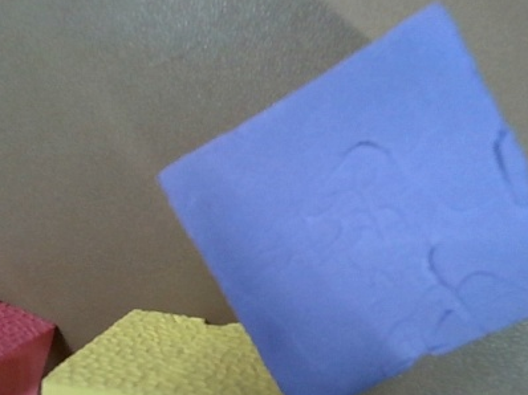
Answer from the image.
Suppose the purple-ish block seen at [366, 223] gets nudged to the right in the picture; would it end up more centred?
No

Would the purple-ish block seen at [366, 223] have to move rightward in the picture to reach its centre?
No

